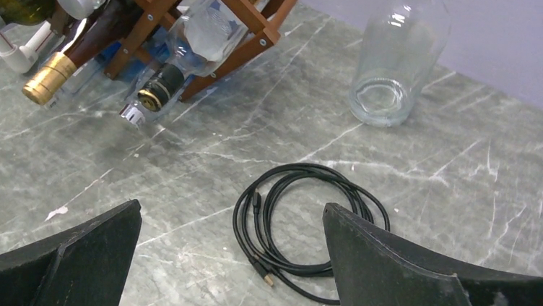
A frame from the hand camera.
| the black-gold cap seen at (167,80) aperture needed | 3 centimetres |
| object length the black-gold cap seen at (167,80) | 5 centimetres |
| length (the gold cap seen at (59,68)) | 7 centimetres |
